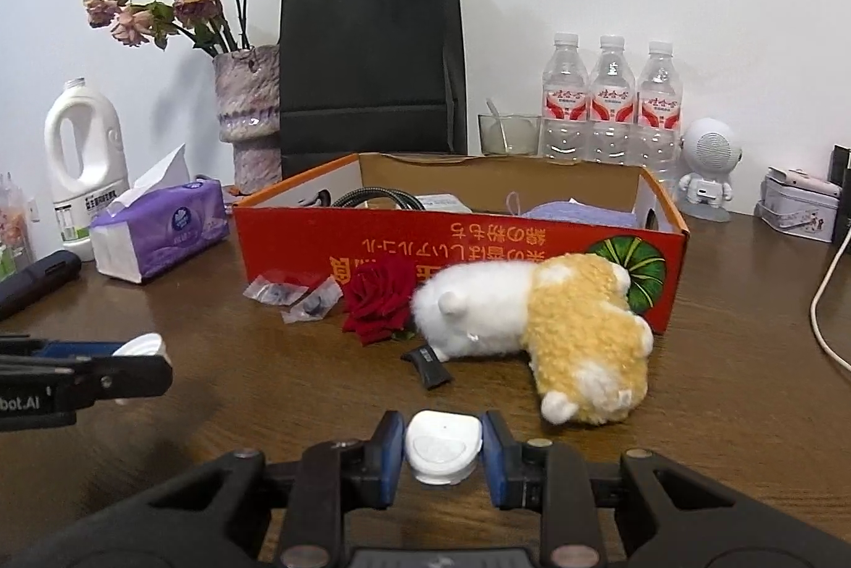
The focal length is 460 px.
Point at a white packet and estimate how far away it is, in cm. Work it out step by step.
Position in the image: (315, 307)
Endpoints: (291, 323), (340, 287)
Size in the image = sqrt((340 - 291)**2 + (323 - 287)**2) = 61 px
Physical size ~ 4.3 cm
Depth = focal length * physical size / size in the image = 460 * 4.3 / 61 = 32.4 cm
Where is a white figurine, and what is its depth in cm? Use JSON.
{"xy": [709, 148], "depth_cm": 48.4}
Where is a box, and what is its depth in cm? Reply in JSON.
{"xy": [297, 240], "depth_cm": 32.2}
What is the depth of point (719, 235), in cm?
46.5
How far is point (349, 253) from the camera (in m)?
0.32
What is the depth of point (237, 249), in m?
0.45
